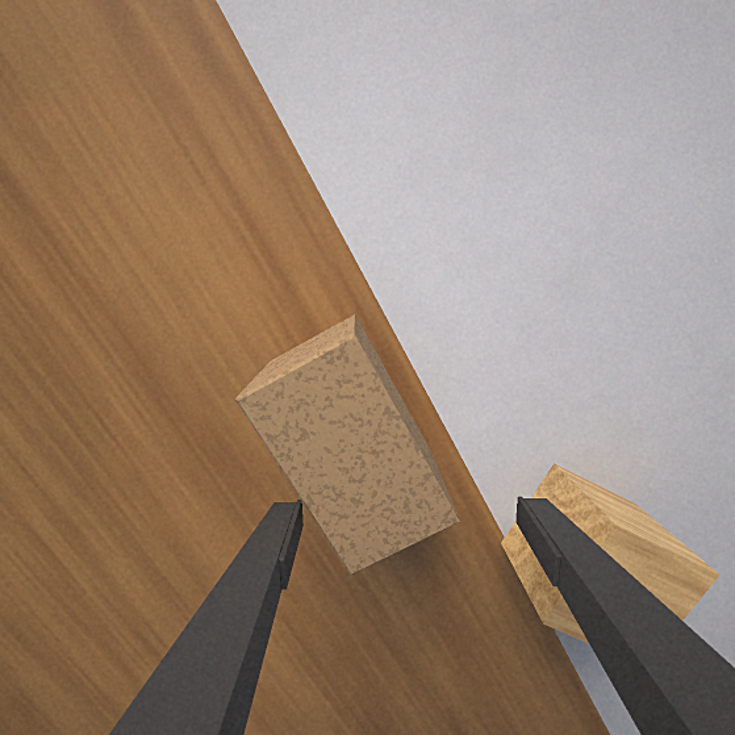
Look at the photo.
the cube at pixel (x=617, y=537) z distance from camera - 12.3 cm
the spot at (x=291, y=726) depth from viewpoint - 18.8 cm
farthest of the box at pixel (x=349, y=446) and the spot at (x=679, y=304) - The spot at (x=679, y=304)
